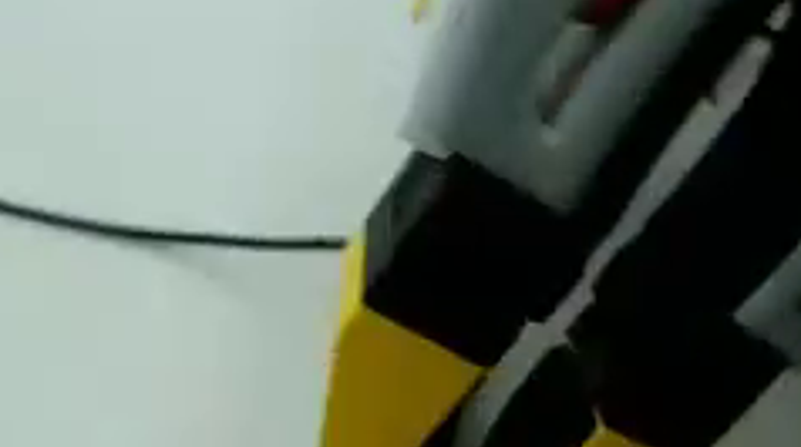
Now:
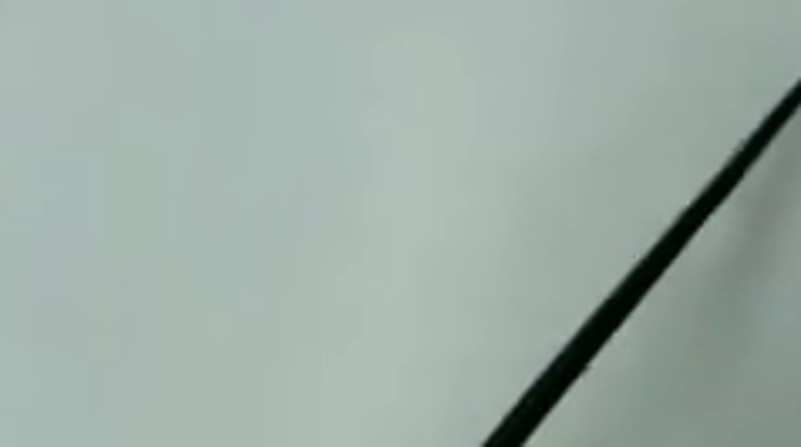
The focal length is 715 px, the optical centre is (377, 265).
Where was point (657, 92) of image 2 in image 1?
[64, 380]
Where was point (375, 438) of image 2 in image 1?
out of view
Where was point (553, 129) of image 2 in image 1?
out of view
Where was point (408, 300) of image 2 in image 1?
out of view
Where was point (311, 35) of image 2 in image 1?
out of view
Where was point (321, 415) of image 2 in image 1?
out of view
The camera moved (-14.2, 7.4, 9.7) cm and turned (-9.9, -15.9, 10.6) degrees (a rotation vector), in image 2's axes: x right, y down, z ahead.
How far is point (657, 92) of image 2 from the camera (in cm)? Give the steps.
Same point in image 1: (64, 380)
Lens distortion: too large to triangulate
Depth by eye ≈ 22.6 cm
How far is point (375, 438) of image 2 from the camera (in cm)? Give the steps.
Same point in image 1: out of view, so can't triangulate
Depth by eye ≈ 19.1 cm
